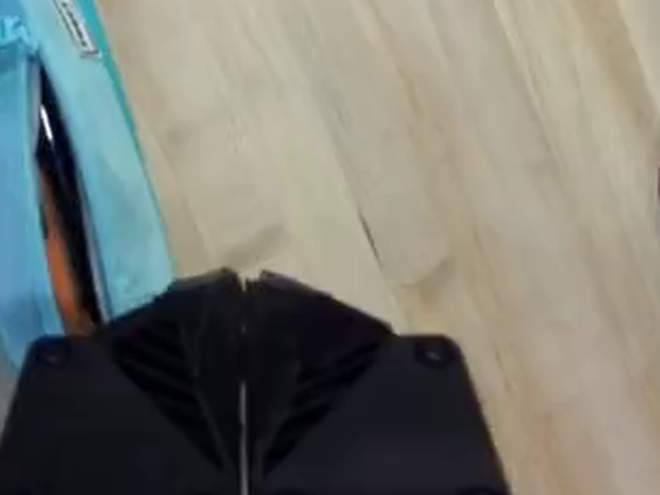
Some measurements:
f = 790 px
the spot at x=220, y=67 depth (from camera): 16.2 in
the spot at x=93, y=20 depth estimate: 14.1 in
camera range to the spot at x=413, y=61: 18.2 in
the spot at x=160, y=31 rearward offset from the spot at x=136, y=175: 2.8 in
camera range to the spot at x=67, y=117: 11.4 in
